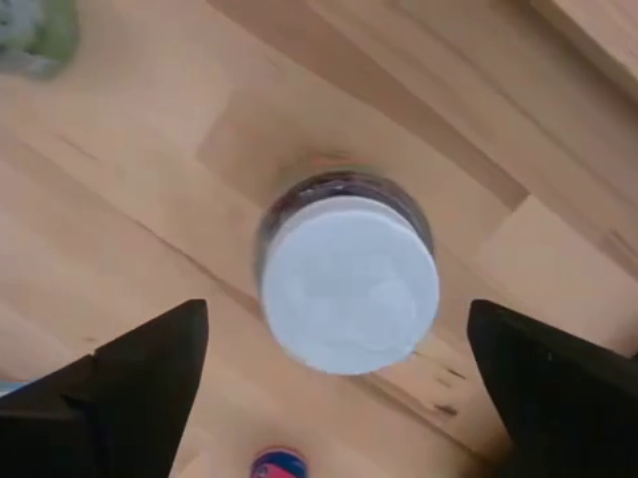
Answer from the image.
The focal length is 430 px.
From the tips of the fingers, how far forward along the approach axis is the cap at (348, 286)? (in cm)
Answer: about 1.1 cm
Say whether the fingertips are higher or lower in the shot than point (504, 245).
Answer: lower
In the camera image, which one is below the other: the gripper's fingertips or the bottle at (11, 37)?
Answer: the gripper's fingertips
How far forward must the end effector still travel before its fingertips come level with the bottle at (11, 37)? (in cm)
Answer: about 9.1 cm
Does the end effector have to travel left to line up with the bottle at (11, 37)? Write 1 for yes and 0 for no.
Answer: 1
